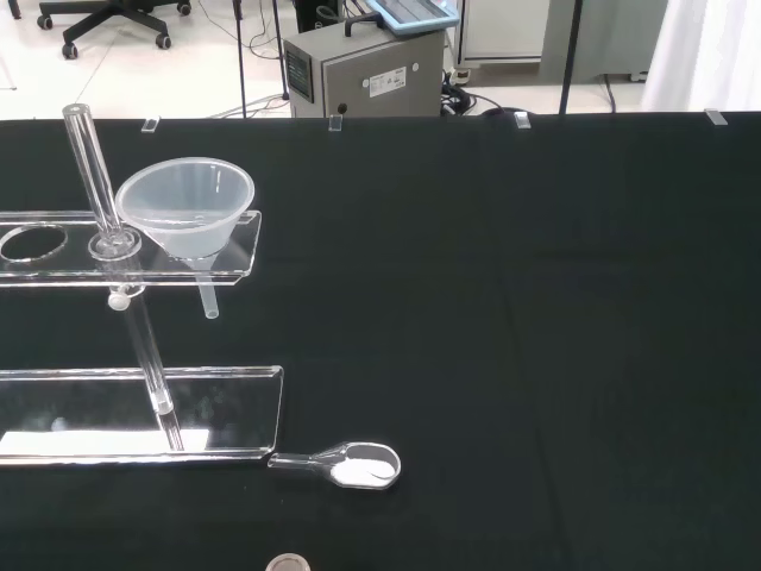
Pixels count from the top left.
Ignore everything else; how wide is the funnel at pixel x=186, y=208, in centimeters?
7.7 centimetres
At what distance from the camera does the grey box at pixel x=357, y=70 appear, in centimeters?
177.4 centimetres
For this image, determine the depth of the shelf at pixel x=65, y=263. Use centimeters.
49.9 centimetres
